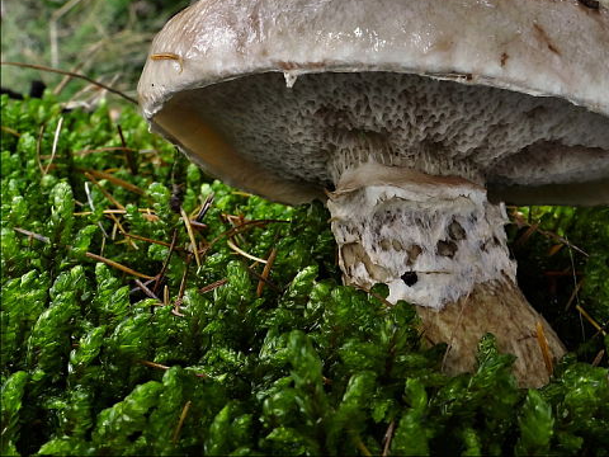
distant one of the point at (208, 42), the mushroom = mushroom
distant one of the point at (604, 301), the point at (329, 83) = point at (604, 301)
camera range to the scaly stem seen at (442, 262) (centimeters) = 14.5
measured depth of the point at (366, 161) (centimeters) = 14.9
